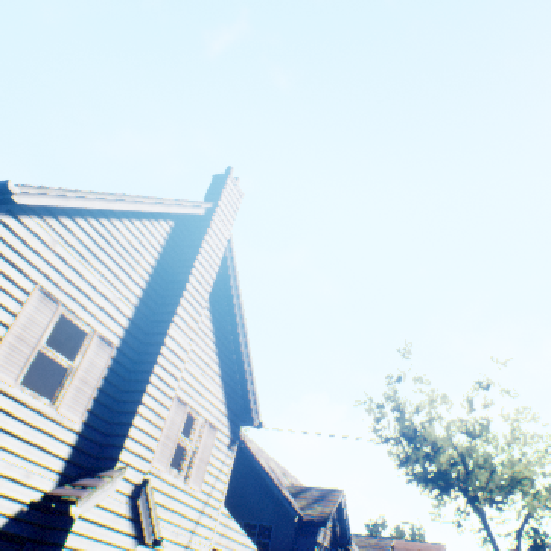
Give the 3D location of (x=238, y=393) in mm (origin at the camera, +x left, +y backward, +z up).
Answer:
(1066, -16211, -3532)

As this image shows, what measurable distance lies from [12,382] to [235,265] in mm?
7143

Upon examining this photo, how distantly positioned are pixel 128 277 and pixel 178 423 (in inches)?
162

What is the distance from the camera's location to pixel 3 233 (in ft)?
29.2

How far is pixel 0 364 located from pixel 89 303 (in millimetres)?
2075

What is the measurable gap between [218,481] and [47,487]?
20.0 feet

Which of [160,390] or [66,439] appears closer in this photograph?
[66,439]

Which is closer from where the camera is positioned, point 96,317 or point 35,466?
point 35,466

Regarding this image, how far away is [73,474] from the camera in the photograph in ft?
34.2

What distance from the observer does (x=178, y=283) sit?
42.2 ft

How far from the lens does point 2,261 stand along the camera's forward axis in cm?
891

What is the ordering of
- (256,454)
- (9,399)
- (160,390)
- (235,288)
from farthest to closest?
(256,454), (235,288), (160,390), (9,399)

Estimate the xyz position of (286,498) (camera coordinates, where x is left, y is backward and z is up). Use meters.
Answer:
(-0.84, -29.05, -11.91)

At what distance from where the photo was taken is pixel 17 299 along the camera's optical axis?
9.20m

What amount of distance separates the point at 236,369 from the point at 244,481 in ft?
57.4

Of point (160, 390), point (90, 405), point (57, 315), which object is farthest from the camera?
point (160, 390)

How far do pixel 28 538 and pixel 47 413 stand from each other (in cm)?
195

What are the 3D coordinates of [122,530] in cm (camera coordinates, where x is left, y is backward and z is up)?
(287, -1073, -480)

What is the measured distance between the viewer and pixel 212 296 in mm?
14928

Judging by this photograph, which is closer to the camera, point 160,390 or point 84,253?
point 84,253

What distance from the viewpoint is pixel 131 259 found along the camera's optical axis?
11795 millimetres

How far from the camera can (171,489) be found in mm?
13130

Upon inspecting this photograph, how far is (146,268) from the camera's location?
12.3 m
